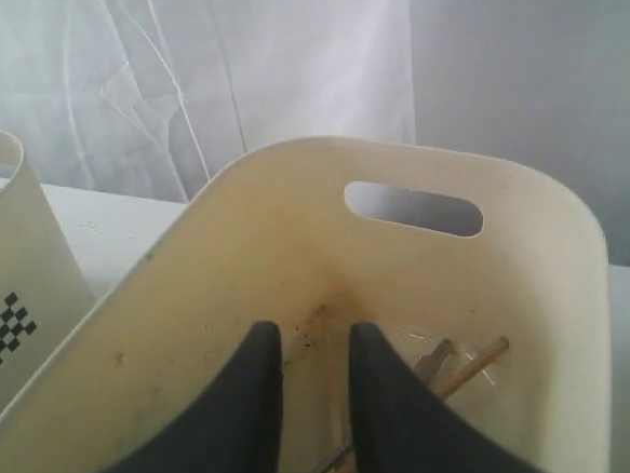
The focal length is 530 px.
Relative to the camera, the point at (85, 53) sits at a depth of 48.7cm.
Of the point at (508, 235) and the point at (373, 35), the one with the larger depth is the point at (373, 35).
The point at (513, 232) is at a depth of 25.0cm.
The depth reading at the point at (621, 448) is 28.6cm.
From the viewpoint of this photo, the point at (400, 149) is 25.6cm away.
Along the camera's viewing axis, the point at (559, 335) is 23.2cm out.
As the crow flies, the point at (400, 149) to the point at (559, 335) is 10.8cm.
